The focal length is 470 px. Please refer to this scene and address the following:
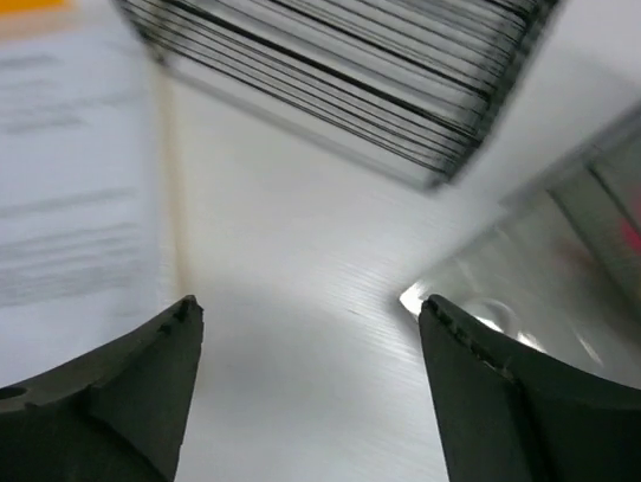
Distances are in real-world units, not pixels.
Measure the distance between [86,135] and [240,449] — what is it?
0.274 m

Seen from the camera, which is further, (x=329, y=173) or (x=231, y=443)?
(x=329, y=173)

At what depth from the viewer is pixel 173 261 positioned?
35.6 centimetres

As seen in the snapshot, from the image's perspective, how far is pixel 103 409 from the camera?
79 millimetres

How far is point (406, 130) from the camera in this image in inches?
14.61

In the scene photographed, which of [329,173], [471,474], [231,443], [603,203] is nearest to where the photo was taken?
[471,474]

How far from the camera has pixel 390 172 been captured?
36.5 centimetres

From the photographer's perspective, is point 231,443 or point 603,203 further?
point 231,443

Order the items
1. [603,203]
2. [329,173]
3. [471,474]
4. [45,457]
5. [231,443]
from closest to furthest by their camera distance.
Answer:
[45,457] → [471,474] → [603,203] → [231,443] → [329,173]

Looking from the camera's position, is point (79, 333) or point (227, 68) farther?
point (227, 68)

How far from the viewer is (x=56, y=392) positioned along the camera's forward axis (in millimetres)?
75

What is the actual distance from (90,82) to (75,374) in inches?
14.45

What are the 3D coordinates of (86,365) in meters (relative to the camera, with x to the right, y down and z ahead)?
(-0.046, 0.024, 0.090)

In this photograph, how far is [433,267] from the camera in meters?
0.351

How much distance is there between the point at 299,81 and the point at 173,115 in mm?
107

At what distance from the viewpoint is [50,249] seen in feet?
1.181

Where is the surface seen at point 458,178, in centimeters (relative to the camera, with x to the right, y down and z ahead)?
(10.7, -4.9, 36.1)

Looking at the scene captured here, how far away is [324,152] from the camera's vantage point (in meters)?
0.370

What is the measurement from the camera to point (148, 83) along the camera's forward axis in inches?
15.02

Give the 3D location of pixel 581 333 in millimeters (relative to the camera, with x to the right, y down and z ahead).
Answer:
(188, 67, 336)

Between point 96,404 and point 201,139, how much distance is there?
32.1 centimetres

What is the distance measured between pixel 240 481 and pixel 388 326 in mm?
152

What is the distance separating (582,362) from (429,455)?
0.127 metres
